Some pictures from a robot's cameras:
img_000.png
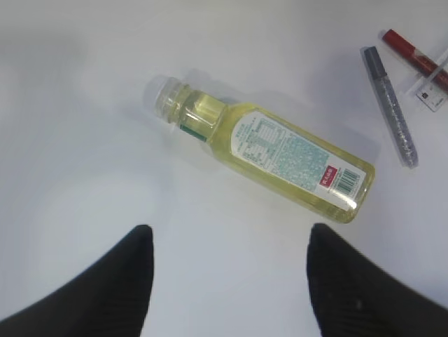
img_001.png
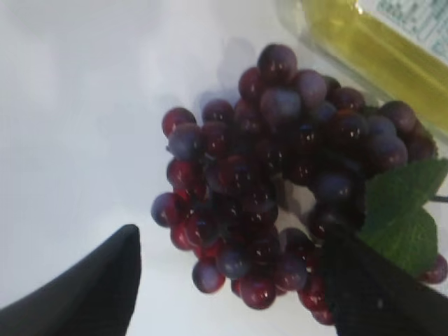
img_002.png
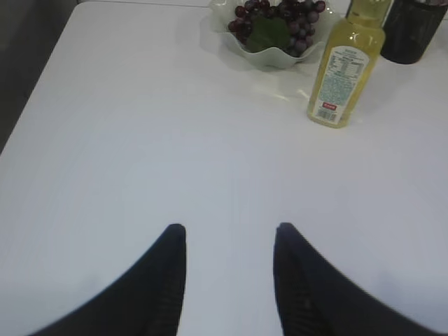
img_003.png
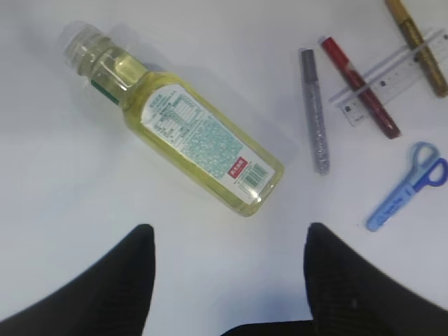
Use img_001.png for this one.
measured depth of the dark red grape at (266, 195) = 6.4 inches
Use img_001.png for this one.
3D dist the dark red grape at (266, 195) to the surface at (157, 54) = 4.6 inches
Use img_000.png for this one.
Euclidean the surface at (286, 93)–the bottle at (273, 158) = 3.9 inches
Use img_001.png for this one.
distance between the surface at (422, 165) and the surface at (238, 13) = 5.3 inches
